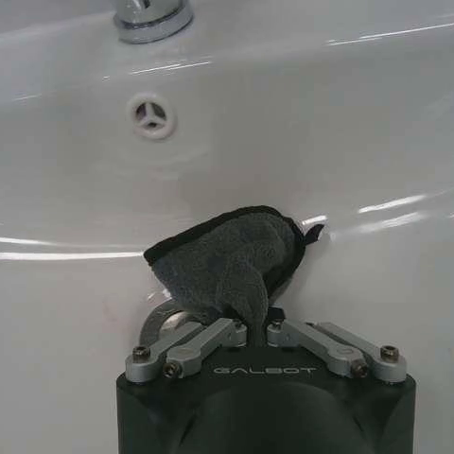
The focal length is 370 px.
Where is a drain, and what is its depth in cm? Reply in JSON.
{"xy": [150, 113], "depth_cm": 20.9}
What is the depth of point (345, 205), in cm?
22.3
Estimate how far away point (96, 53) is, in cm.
22.6
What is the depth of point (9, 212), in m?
0.25
